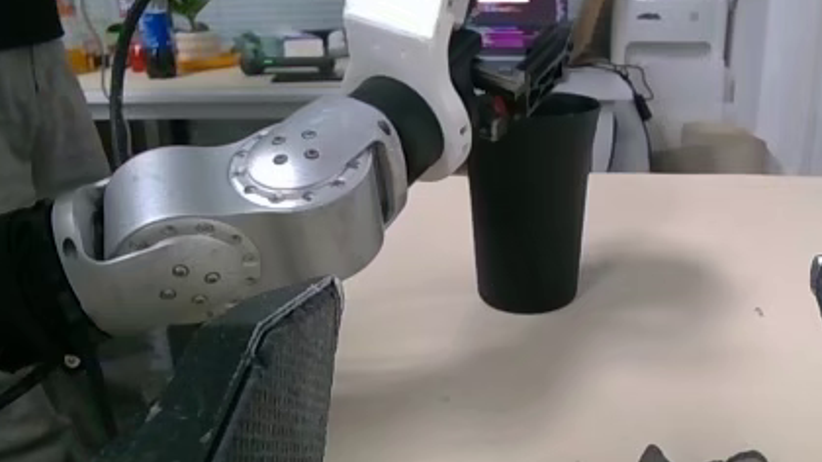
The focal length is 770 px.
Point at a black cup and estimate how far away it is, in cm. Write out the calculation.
Location: (525, 175)
Edge pixels: (470, 194), (583, 208)
Size in pixels = sqrt((583 - 470)^2 + (208 - 194)^2) = 114 px
Actual size: about 6.3 cm
Depth = focal length * actual size / size in pixels = 770 * 6.3 / 114 = 42.6 cm
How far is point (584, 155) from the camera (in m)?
0.416
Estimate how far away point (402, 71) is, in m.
0.315
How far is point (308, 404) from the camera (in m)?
0.085
